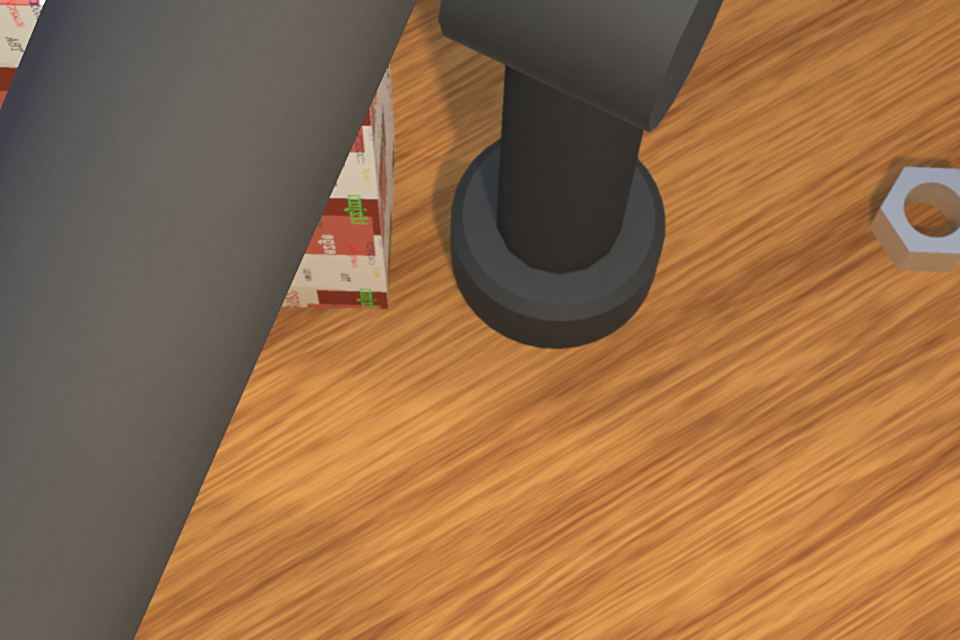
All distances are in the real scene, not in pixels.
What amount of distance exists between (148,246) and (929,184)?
0.449 meters

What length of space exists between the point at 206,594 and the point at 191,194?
1.254 ft

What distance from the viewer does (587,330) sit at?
0.581m

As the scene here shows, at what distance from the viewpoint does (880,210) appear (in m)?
0.601

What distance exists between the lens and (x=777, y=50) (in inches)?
25.24

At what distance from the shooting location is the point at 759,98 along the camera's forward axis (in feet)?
2.080

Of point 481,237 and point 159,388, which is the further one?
point 481,237

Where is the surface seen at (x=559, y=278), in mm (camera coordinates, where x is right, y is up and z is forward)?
(26, 14, 570)

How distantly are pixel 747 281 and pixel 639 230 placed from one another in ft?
0.178

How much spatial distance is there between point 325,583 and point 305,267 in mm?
103

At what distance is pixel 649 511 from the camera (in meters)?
0.579

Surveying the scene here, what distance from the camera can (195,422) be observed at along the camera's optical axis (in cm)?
21.5

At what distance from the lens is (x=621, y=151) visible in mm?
497

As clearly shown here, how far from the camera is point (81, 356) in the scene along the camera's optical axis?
20.4cm

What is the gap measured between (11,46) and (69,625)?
255 millimetres

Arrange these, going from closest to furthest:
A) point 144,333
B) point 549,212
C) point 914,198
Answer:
point 144,333 → point 549,212 → point 914,198

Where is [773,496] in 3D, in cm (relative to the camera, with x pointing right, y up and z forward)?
(9.8, -5.9, 58.1)

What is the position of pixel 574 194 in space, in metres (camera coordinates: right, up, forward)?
(0.028, 0.037, 0.513)

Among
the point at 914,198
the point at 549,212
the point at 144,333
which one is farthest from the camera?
the point at 914,198

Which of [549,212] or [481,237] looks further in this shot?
[481,237]

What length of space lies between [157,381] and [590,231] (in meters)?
0.343

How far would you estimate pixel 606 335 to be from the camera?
59.5 centimetres
